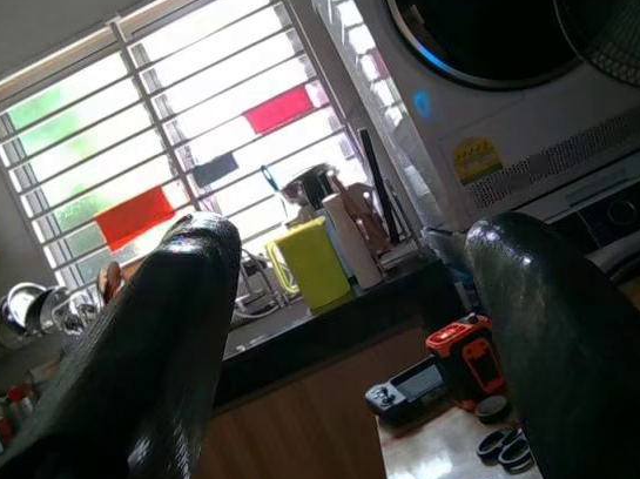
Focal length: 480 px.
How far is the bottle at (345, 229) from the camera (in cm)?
109.9
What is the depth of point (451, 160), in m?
0.934
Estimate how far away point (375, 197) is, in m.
1.161
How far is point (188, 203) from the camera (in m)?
1.645
